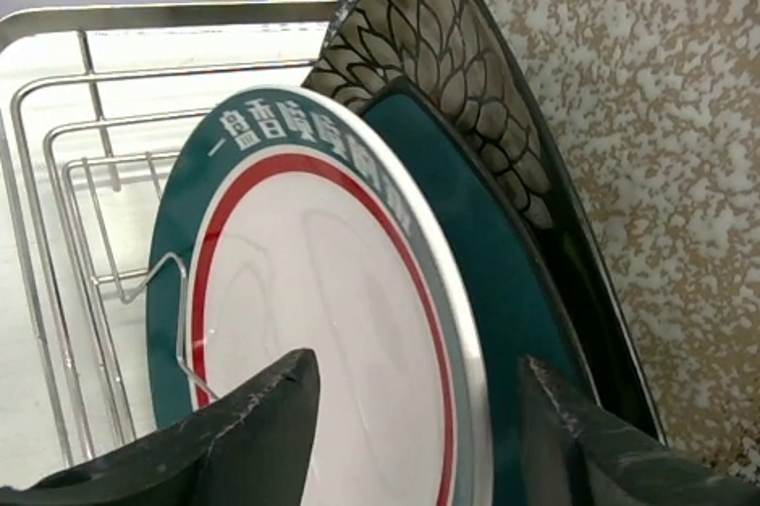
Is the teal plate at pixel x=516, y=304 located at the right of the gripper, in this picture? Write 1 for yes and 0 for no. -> 1
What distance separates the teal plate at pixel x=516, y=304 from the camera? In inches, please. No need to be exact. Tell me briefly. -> Looks like 7 in.
